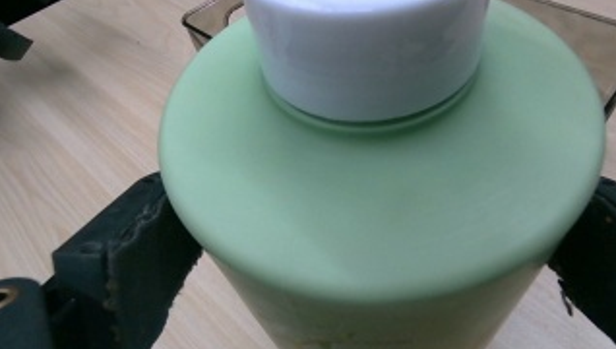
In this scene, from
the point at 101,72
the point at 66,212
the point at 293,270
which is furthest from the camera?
the point at 101,72

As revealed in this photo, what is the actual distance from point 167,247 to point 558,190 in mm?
66

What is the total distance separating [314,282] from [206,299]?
0.695 feet

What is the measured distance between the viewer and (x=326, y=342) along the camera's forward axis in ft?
0.230

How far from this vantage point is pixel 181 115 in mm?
76

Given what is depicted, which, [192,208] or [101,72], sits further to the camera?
[101,72]

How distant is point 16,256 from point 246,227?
29.7 cm

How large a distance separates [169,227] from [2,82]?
44.2 centimetres

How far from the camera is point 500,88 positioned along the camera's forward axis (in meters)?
0.068

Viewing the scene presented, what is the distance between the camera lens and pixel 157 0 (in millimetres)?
476

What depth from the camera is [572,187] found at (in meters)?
0.059

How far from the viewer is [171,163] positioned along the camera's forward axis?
0.233ft

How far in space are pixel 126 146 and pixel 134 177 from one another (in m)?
0.036

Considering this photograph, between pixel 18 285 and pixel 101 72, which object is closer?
pixel 18 285

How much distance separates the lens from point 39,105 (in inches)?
15.26

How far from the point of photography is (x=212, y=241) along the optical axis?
6.3cm

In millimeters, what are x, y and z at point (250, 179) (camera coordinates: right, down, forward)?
(-9, 1, 65)

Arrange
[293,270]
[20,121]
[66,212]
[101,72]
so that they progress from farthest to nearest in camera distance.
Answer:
[101,72] → [20,121] → [66,212] → [293,270]

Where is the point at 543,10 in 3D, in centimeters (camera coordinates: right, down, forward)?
(15.4, -10.7, 26.2)

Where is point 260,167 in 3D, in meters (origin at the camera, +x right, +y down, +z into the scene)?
(-0.007, -0.001, 0.066)

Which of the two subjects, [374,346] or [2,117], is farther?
[2,117]

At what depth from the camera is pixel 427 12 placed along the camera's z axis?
0.159ft

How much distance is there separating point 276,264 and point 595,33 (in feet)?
0.926
